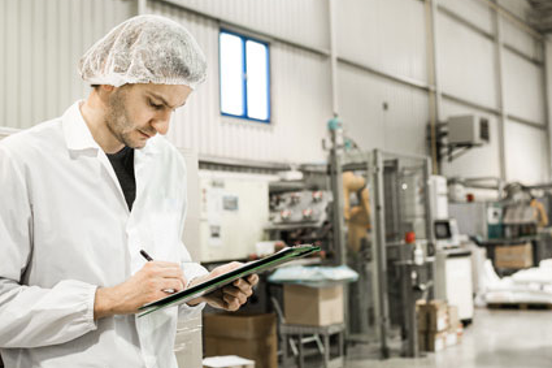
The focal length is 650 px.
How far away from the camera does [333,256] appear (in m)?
6.34

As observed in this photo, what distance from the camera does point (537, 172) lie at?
15.1m

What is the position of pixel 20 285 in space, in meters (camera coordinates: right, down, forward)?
(-0.49, 0.19, 1.26)

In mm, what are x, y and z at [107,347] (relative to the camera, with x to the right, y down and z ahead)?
(-336, 326, 1304)

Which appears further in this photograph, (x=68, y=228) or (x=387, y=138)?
(x=387, y=138)

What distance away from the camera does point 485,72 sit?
1276cm

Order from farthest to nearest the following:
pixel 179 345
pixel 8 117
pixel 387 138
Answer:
pixel 387 138
pixel 8 117
pixel 179 345

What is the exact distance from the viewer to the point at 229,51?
6648mm

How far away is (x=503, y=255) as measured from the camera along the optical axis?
34.2 ft

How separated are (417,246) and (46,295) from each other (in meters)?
5.36

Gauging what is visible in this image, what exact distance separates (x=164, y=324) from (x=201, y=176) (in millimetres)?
4547

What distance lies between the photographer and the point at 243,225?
6205 millimetres

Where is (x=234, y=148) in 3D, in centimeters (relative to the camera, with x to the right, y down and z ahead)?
(-42, -36, 665)

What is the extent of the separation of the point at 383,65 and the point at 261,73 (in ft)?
9.36

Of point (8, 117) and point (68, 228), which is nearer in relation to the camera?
point (68, 228)

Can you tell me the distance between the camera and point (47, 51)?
5.00m

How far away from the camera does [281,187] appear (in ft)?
22.3

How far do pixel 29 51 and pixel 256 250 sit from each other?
8.80 ft

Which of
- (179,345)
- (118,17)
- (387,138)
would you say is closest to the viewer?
(179,345)

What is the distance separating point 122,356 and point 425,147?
9.67 metres

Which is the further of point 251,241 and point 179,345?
point 251,241

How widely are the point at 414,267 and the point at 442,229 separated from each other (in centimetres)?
160

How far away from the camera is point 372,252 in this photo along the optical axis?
6.22m
